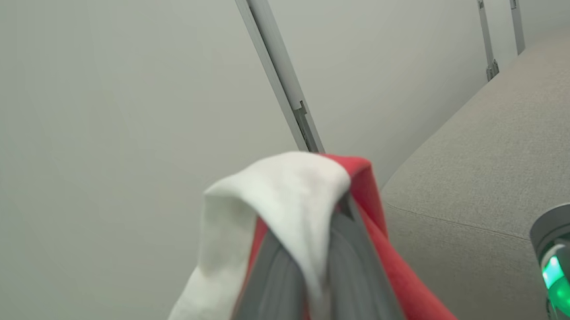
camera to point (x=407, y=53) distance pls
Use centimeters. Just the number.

100.3

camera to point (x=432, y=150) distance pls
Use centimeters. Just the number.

61.4

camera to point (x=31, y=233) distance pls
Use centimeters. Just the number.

49.7

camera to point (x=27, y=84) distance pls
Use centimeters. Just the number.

48.0

